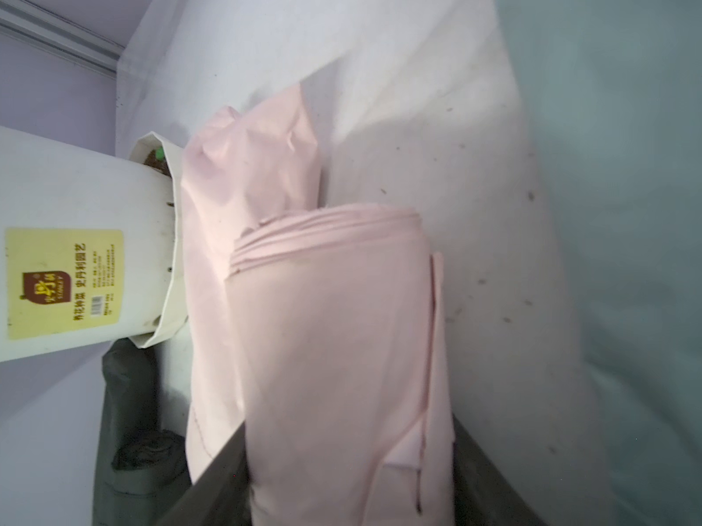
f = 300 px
**Give me the direct distance from the spot at (x=433, y=117) to the spot at (x=107, y=128). [cm]**
around 49.6 centimeters

**Please tell me the depth of the spot at (x=698, y=156) as seen from the camera. [cm]**
around 6.6 centimeters

**Report the depth value at the spot at (x=121, y=325). [cm]**
around 21.6 centimeters

**Camera-to-spot at (x=42, y=329) range? [cm]**
around 18.1 centimeters

**the depth at the spot at (x=433, y=117)? [cm]**
around 10.2 centimeters

**Camera distance of the spot at (x=29, y=273)? [cm]**
around 16.8 centimeters

**What's the range from the camera to the spot at (x=107, y=128)? [cm]**
around 40.7 centimeters

